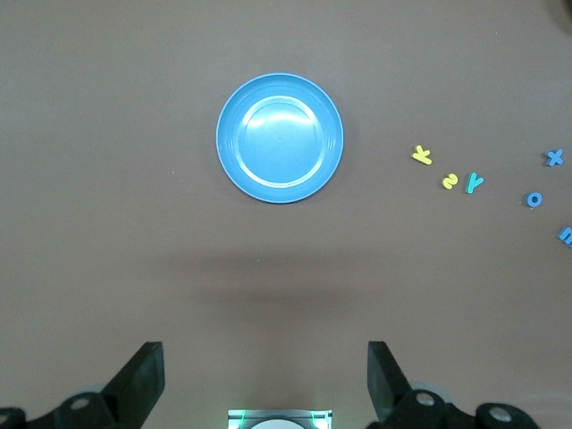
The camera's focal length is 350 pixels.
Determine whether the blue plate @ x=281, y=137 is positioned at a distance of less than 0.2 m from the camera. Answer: no
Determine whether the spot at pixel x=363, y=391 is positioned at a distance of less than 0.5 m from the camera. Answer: no
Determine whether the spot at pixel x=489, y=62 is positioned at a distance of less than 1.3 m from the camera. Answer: yes
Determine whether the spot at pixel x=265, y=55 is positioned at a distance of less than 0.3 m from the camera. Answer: no
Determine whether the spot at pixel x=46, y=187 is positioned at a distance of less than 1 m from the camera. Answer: yes
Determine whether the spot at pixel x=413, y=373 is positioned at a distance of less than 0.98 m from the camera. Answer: yes
